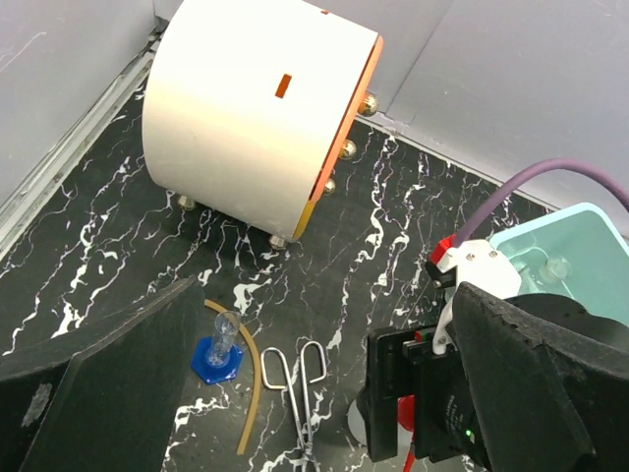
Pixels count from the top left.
- So which is further, point (443, 180) or point (248, 101)?
- Point (443, 180).
- Quick one: depth of point (27, 152)? Give it in centimeters.
- Approximately 53.2 cm.
- Compared with point (348, 203), is point (506, 339) farther from the camera?
- Nope.
